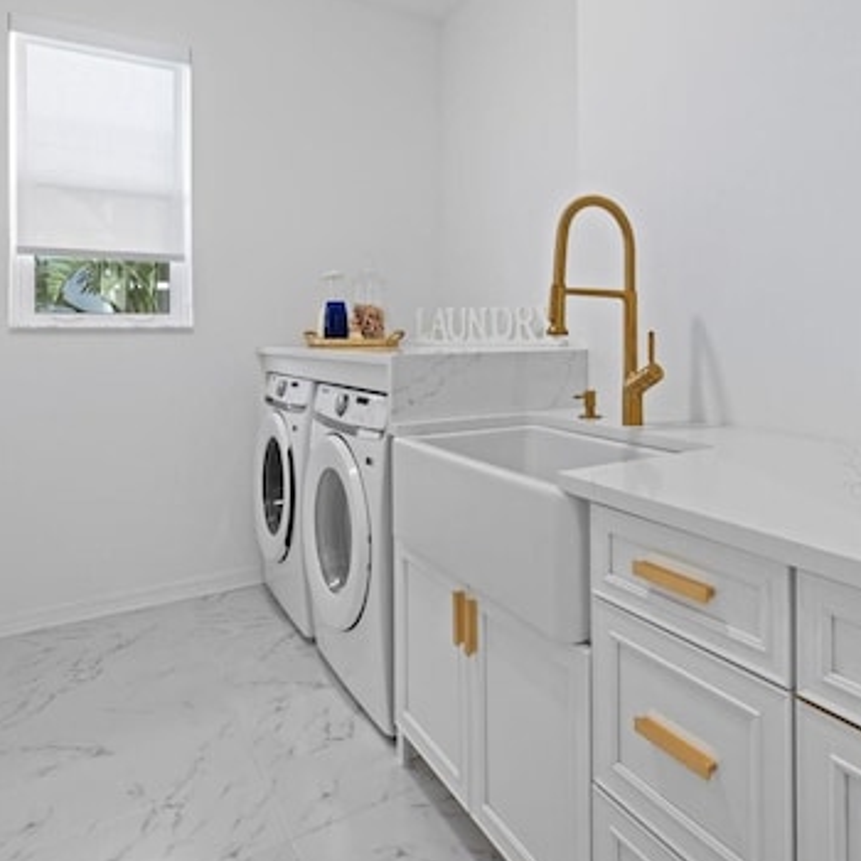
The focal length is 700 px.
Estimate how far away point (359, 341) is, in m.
2.48
